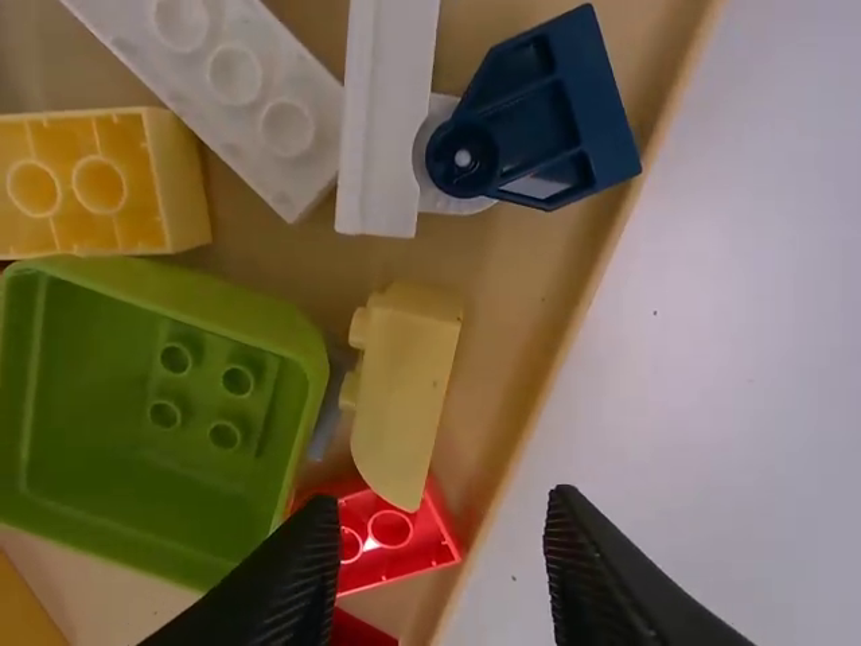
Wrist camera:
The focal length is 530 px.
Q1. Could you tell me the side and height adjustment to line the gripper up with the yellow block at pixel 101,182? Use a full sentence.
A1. Lining up the fingers on the yellow block at pixel 101,182 means moving them 79 millimetres to the left and 50 millimetres up.

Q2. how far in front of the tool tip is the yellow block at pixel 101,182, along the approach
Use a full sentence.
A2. Depth-wise, along the approach, the yellow block at pixel 101,182 lies in front of the fingers by 52 millimetres.

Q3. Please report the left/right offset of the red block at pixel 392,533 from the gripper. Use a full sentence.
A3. Laterally, the red block at pixel 392,533 lies away from the gripper tips by 15 millimetres to the left.

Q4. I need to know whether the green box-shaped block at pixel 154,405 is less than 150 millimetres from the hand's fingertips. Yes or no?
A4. Yes.

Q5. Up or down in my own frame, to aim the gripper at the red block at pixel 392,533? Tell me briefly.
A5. Move down.

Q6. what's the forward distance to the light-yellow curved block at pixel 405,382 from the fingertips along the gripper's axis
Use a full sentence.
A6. Along the tool axis, the light-yellow curved block at pixel 405,382 sits beyond the tool tip by 30 millimetres.

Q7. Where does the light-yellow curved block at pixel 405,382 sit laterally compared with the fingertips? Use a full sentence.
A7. Laterally, the light-yellow curved block at pixel 405,382 lies away from the gripper tips by 9 millimetres to the left.

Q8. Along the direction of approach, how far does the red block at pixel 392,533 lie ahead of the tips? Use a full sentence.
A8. The approach-axis offset between the TCP and the red block at pixel 392,533 is 41 millimetres.

